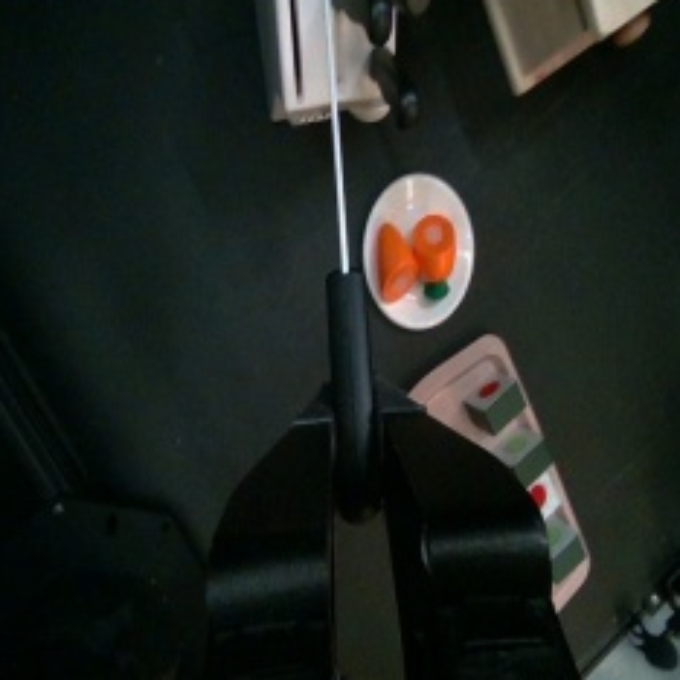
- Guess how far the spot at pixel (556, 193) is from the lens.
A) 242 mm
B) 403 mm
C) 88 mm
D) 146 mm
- B) 403 mm
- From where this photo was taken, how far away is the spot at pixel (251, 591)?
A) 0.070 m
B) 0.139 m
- A) 0.070 m
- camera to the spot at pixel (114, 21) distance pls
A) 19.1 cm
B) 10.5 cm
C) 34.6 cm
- C) 34.6 cm
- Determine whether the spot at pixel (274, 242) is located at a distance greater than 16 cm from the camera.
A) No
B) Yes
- B) Yes
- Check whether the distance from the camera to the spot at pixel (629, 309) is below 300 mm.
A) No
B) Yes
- A) No
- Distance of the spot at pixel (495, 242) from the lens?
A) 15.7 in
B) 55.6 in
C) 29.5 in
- A) 15.7 in
